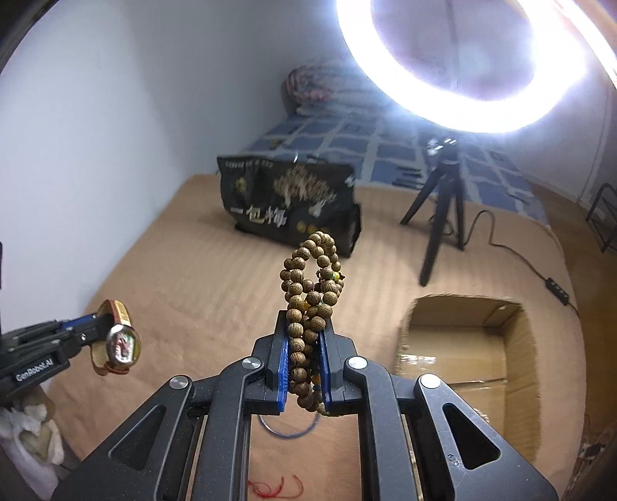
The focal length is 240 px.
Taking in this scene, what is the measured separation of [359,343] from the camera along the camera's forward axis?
26.9cm

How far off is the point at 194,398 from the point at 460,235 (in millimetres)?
400

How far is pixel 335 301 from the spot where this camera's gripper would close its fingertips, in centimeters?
3.1

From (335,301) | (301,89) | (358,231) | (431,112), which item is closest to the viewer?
(335,301)

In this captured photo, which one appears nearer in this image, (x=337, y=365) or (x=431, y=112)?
(x=337, y=365)

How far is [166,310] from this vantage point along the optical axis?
33.2 centimetres

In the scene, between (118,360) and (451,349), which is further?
(451,349)

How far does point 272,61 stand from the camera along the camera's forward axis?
74.9 centimetres

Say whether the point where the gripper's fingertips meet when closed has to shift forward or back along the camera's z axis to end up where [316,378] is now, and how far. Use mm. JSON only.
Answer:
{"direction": "back", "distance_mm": 33}

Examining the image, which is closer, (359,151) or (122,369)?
(122,369)

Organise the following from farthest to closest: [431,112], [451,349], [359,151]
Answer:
1. [359,151]
2. [451,349]
3. [431,112]

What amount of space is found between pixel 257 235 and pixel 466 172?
23.25 inches

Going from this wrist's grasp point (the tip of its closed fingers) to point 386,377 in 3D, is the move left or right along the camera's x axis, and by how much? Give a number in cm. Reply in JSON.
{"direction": "right", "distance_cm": 2.7}

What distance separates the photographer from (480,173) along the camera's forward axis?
1.726ft

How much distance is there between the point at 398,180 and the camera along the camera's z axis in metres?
0.519

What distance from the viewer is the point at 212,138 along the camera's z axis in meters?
0.632

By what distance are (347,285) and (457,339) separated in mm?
171

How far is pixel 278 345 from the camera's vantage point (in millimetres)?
89

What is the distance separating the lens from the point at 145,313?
33.0cm

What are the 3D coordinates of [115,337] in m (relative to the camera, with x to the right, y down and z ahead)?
(-0.126, 0.055, 0.115)

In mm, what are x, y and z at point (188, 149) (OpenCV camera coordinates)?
(-324, -298, 561)

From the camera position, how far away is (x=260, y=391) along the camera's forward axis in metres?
0.068

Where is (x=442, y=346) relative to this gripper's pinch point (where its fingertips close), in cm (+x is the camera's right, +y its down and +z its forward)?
(16.8, 7.4, 11.0)

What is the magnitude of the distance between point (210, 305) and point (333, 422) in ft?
0.779

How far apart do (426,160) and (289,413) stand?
27.27 inches

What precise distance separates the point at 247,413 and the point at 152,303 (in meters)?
0.372

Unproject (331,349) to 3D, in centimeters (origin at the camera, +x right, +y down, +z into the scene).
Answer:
(1.1, 3.6, 8.6)
